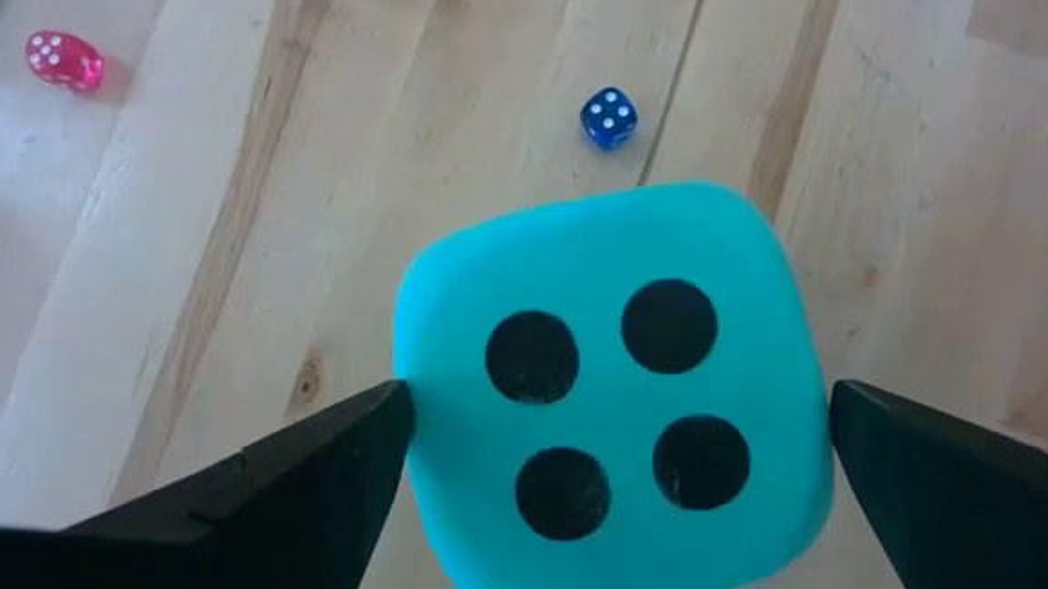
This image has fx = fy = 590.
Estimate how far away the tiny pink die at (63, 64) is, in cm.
19.3
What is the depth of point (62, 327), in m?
0.188
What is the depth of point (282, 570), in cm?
6.8
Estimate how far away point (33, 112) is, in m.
0.195
